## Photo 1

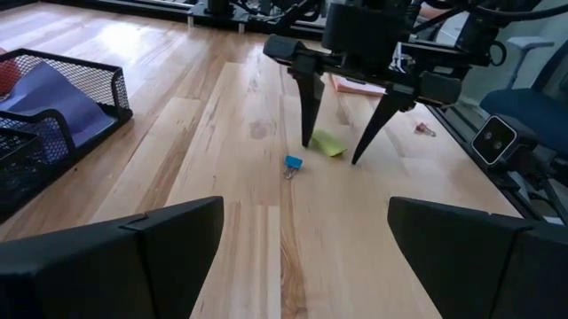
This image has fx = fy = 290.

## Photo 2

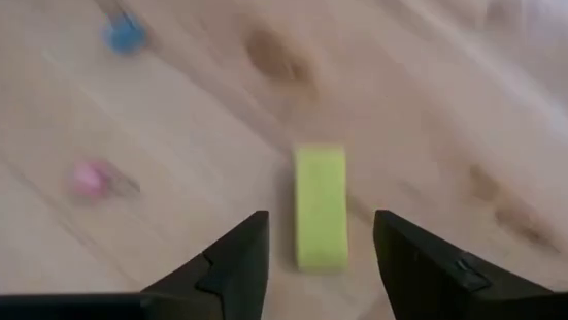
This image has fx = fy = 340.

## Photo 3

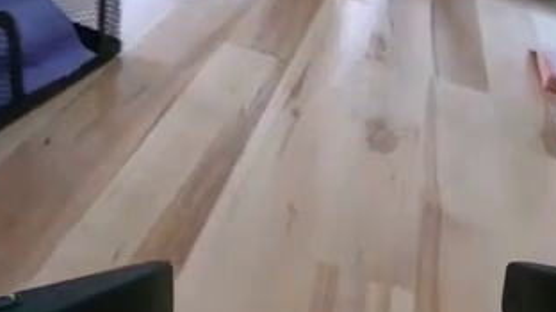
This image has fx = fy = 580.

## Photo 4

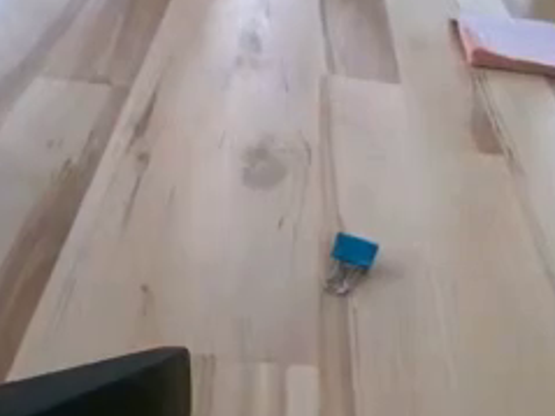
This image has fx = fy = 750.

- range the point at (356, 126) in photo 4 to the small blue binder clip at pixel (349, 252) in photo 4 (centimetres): 11
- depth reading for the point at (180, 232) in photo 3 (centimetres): 23
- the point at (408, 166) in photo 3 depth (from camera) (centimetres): 31
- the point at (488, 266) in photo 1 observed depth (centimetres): 7
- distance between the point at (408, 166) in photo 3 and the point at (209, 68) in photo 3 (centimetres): 13
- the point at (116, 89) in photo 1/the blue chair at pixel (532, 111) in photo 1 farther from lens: blue chair at pixel (532, 111) in photo 1
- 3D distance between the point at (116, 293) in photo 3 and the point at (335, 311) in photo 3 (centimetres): 15
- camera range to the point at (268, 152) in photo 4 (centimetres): 34
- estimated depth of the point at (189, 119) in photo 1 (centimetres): 33
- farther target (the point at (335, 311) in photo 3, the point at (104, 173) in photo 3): point at (104, 173) in photo 3
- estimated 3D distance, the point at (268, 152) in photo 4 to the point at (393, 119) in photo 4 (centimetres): 8
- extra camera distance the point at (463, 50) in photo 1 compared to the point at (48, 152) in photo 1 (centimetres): 48
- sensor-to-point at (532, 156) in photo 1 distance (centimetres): 29
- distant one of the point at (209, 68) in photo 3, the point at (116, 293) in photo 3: point at (209, 68) in photo 3
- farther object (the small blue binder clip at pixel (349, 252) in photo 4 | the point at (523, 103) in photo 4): point at (523, 103) in photo 4
